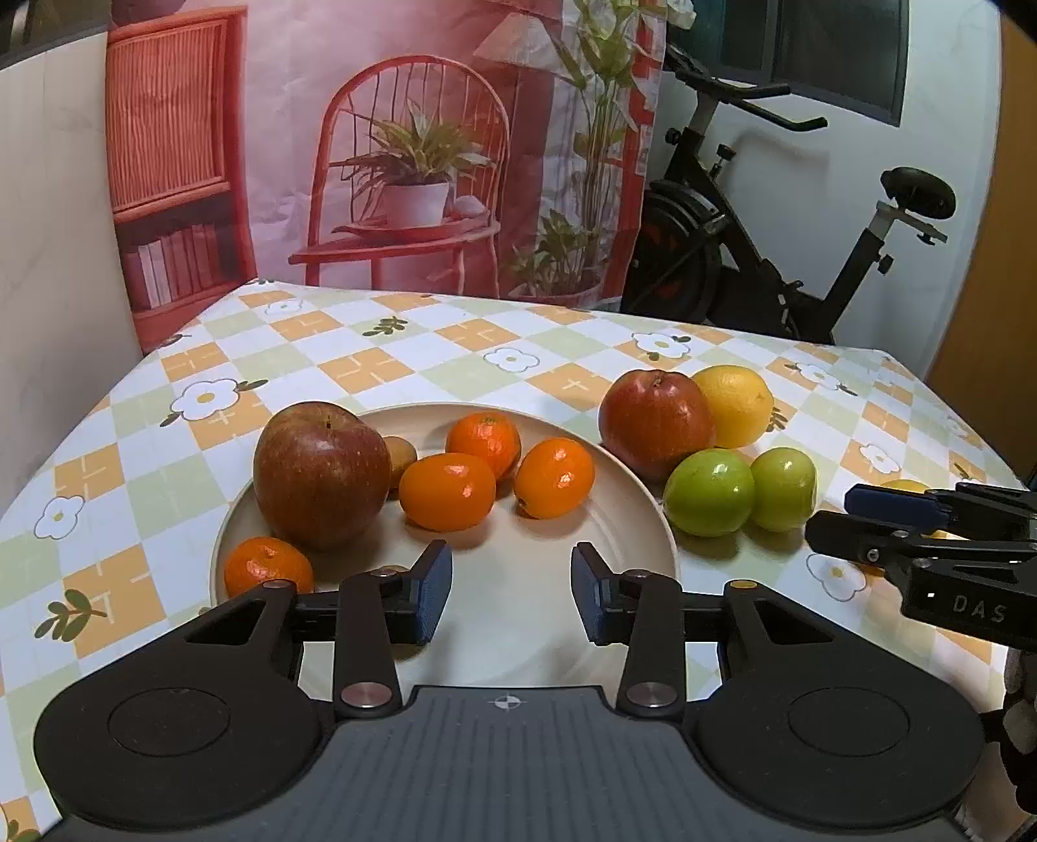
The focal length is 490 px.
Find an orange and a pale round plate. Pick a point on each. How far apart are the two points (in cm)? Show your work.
Orange: at (556, 471), depth ~ 22.5 cm
Pale round plate: at (509, 627), depth ~ 18.6 cm
Gap across the image ~ 6.4 cm
Depth gap = 22.5 - 18.6 = 3.9 cm
Total distance = sqrt(gap across the image**2 + depth gap**2) = sqrt(6.4**2 + 3.9**2) = 7.5 cm
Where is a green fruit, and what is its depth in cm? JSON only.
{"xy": [707, 498], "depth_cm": 21.9}
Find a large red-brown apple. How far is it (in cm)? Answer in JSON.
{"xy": [322, 471], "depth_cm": 17.7}
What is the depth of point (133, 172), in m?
0.441
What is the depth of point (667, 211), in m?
1.229
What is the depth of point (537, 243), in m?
1.058
